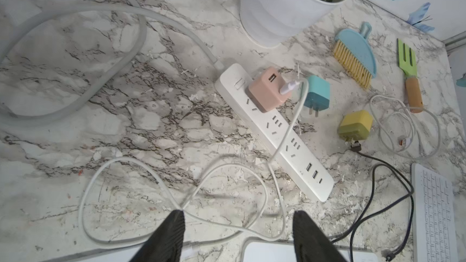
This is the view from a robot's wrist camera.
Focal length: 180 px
Question: The power strip at (275, 132) closer than 80mm to the fingertips?
Answer: no

Question: How far forward must the end effector still travel before its fingertips draw level with the pink charger at (268, 89), in millimeters? Just the number.
Answer: 134

Question: Left or right: which way must the jaws travel to line up with the pink charger at (268, 89)?
Answer: right

